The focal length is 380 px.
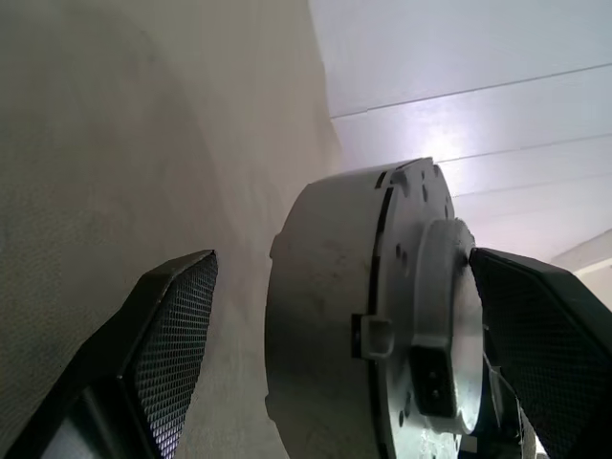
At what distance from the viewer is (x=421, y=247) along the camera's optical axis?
94 millimetres

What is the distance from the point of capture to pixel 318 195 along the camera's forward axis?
0.329ft

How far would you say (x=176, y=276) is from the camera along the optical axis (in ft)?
0.262

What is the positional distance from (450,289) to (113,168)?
3.96 inches

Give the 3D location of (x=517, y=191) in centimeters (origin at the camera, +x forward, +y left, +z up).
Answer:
(88.4, -49.8, 9.5)

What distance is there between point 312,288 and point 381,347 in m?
0.019

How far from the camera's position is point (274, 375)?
0.274 ft

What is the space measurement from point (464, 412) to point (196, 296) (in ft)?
0.218

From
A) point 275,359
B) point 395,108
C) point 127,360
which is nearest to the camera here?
point 127,360

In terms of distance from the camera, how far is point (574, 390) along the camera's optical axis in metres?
0.064

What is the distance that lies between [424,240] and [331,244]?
26 millimetres

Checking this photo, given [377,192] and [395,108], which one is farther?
[395,108]

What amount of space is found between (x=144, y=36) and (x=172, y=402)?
130 millimetres

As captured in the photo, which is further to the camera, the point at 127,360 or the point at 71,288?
the point at 71,288

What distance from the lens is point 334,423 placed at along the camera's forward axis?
79mm

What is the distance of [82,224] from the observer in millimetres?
99

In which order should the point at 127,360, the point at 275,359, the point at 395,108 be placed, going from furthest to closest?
the point at 395,108 > the point at 275,359 > the point at 127,360

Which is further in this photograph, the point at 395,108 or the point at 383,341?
the point at 395,108

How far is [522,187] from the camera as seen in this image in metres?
0.875

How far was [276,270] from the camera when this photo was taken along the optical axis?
0.290ft

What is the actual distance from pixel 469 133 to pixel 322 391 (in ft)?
2.611

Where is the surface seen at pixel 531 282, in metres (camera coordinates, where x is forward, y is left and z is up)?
(0.074, -0.044, -0.010)

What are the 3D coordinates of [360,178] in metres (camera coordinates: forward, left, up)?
(0.100, -0.014, 0.014)
